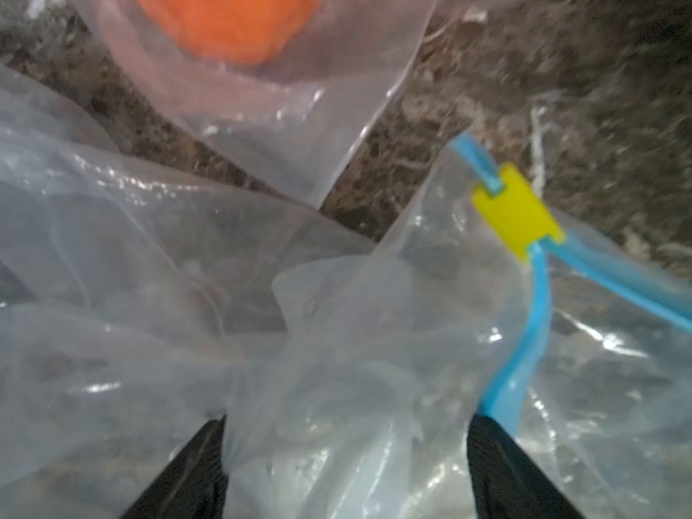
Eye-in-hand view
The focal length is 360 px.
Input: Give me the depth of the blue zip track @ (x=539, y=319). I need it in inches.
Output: 5.0
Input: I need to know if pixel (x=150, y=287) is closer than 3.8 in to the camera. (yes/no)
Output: No.
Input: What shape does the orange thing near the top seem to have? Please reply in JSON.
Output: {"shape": "rounded"}
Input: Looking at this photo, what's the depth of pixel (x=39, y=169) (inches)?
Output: 5.5
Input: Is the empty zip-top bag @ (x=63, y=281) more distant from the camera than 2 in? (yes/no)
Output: Yes.
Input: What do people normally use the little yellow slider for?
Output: Opening and closing the bag
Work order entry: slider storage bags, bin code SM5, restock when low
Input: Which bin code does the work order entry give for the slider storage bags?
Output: SM5
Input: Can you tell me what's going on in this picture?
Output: Two dark gripper fingertips are at the bottom edge, over clear plastic bags on a mottled brown stone-like surface, with something orange near the top.
